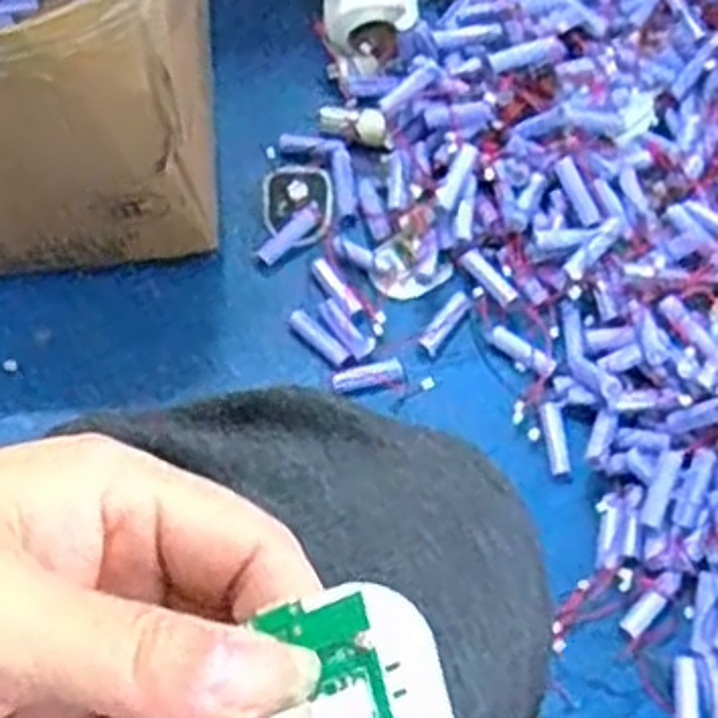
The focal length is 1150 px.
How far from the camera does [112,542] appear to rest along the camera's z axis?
0.206 meters

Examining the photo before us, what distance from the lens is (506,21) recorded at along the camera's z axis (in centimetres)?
85.5

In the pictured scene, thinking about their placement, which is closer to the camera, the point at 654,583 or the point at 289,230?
the point at 654,583

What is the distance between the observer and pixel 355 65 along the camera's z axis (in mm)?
876

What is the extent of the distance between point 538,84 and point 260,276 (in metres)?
0.247

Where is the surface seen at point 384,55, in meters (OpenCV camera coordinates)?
(0.019, -0.228, 0.862)

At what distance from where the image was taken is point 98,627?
18.2 centimetres

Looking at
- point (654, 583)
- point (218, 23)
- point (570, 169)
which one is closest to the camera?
point (654, 583)

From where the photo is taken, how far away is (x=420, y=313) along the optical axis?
81.8 centimetres

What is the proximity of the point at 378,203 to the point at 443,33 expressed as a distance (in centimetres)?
14.4

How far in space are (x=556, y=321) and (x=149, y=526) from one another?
621mm

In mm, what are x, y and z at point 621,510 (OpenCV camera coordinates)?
(170, 98, 746)

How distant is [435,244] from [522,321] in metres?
0.082

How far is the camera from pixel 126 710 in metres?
0.181

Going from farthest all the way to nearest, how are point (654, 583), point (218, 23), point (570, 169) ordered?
point (218, 23), point (570, 169), point (654, 583)

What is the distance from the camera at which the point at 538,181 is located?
2.660 ft

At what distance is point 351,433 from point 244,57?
0.680 m

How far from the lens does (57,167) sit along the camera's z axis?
68.9 cm

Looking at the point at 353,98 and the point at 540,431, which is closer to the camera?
the point at 540,431

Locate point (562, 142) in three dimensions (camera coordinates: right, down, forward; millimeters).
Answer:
(144, -153, 812)

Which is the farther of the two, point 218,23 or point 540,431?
point 218,23

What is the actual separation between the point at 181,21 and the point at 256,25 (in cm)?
29.0

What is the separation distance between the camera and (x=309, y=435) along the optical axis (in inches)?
12.71
